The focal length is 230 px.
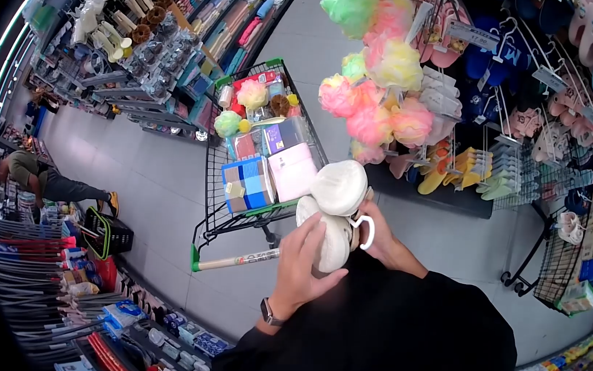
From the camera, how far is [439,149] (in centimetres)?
101.6

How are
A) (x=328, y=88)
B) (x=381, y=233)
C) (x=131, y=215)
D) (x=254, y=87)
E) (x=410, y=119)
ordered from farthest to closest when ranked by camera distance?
1. (x=131, y=215)
2. (x=254, y=87)
3. (x=328, y=88)
4. (x=410, y=119)
5. (x=381, y=233)

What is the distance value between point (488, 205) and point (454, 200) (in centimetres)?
40.7

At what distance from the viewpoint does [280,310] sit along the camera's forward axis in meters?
0.344

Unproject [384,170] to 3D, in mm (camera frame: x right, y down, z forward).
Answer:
(584, -93, 1417)

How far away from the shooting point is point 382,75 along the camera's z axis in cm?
35.8

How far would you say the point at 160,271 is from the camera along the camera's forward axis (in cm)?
188.5

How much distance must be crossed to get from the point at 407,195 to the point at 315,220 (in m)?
1.270

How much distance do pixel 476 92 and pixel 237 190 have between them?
3.401 feet

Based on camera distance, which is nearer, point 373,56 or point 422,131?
point 373,56

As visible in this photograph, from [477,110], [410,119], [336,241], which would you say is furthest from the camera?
[477,110]

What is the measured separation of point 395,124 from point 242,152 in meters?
0.639

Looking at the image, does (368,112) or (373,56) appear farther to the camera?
(368,112)

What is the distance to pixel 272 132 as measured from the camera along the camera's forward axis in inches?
35.73

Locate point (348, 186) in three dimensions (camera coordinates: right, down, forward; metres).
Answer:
(0.073, 0.001, 0.310)

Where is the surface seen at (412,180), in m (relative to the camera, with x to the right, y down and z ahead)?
(0.720, -0.024, 1.272)

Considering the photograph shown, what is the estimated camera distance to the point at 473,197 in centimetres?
124.9

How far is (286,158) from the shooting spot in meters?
0.901

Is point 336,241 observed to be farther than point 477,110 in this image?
No

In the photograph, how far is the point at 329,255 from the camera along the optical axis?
30.8 cm

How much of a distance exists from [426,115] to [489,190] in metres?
1.148

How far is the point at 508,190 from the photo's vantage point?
0.979 meters

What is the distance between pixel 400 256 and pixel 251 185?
63.5 cm
